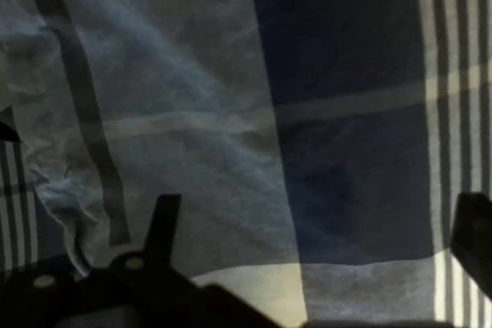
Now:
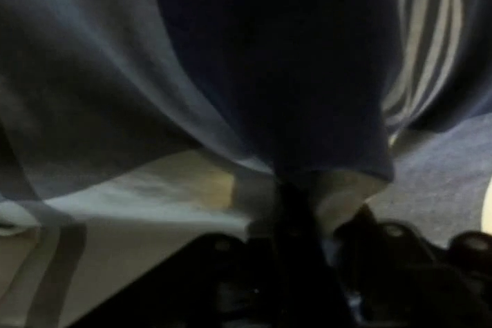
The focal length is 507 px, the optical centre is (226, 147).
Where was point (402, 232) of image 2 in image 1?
on the gripper
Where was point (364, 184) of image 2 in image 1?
moved
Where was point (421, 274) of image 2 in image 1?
on the gripper
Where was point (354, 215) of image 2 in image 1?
on the gripper
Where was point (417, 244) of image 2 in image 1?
on the gripper
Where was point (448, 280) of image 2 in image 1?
on the gripper
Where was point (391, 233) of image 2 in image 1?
on the gripper
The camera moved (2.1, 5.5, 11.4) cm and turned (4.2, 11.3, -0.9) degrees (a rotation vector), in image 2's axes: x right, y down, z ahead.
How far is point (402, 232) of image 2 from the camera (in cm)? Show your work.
Same point in image 1: it moves with the camera, so can't triangulate
Depth: about 12.9 cm
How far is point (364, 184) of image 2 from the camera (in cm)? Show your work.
Same point in image 1: it moved, so can't triangulate
Depth: about 13.9 cm
